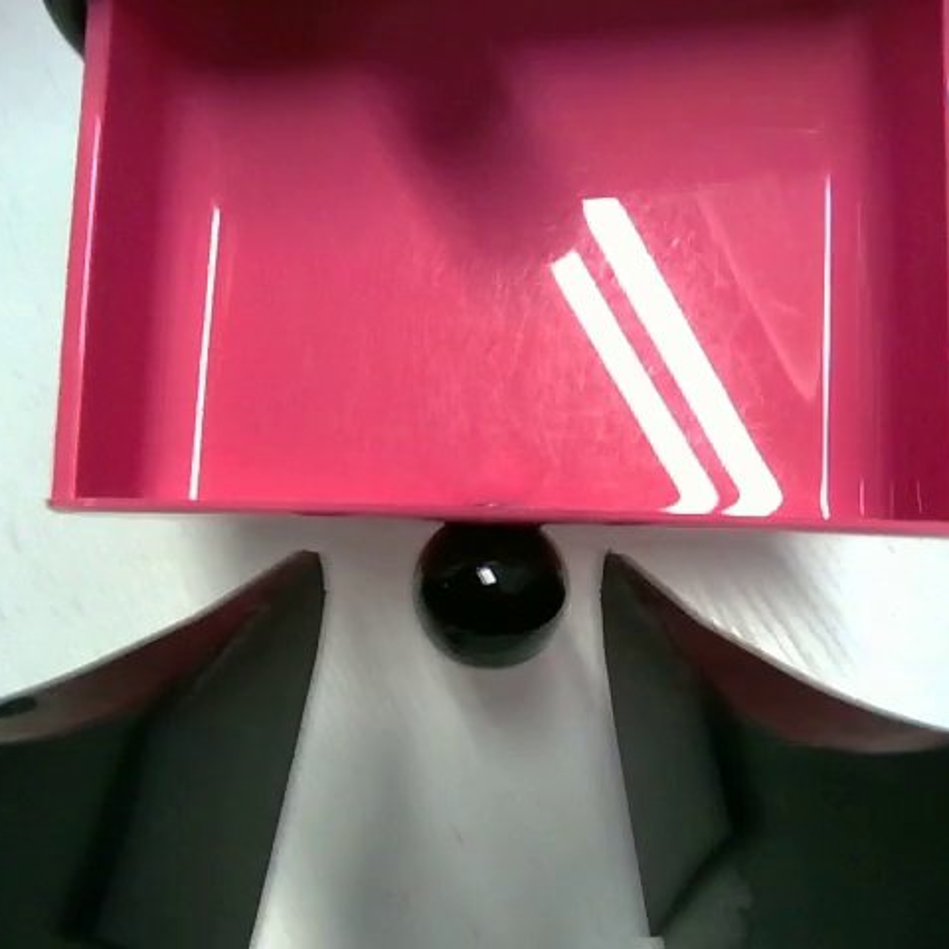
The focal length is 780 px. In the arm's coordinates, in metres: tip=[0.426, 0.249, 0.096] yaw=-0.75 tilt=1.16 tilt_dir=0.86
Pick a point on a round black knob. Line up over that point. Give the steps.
Round black knob: at (489, 578)
Going straight down, the gripper lands at: (460, 572)
Error right in the picture ≈ 0.006 m
Error up in the picture ≈ -0.002 m
Picture right, in the arm's axes = (cos(yaw), sin(yaw)) = (cos(-0.75), sin(-0.75)) = (0.732, -0.682)
Picture up, in the arm's axes = (-sin(yaw), cos(yaw)) = (0.682, 0.732)
Move = error right × picture right + error up × picture up = 0.006 × (0.732, -0.682) + (-0.002) × (0.682, 0.732) = (0.003, -0.006) m
New position = tip + move = (0.426, 0.249) + (0.003, -0.006) = (0.429, 0.243) m
Length of the move = √(0.003² + (-0.006)²) = 0.007 m
Already lined up (within 0.02 m)? 0.007 < 0.02, so yes
